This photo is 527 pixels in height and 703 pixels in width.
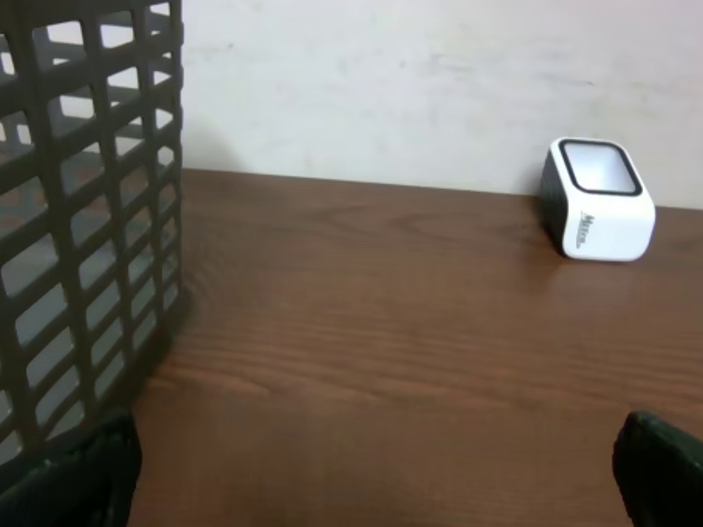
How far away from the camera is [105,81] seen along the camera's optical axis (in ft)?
0.69

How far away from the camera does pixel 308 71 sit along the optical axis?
1.834 ft

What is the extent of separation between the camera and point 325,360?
0.35m

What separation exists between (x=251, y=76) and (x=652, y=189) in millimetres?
501

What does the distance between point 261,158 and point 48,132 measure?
1.466ft

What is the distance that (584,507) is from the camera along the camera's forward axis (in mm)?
265

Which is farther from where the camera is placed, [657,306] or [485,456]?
[657,306]

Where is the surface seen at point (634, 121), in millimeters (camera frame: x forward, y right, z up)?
(559, 326, 164)

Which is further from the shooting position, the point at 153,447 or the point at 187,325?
the point at 187,325

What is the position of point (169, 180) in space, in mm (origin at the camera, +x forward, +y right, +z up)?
(296, -105, 48)

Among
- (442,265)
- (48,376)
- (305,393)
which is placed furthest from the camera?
(442,265)

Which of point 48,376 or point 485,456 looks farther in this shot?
point 485,456

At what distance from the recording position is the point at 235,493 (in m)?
0.27

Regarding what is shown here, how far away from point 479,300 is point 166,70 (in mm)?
290

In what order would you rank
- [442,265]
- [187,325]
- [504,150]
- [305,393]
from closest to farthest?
[305,393] < [187,325] < [442,265] < [504,150]

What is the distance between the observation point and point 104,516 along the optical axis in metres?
0.09

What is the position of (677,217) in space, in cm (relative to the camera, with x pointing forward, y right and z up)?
(58.7, 39.6, 5.6)

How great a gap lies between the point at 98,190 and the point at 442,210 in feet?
1.33

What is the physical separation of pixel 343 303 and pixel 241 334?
0.09m

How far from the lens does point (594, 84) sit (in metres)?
0.54

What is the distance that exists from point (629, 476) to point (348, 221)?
0.45 m

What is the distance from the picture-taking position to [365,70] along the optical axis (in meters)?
0.55

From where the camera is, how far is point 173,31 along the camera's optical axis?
262mm
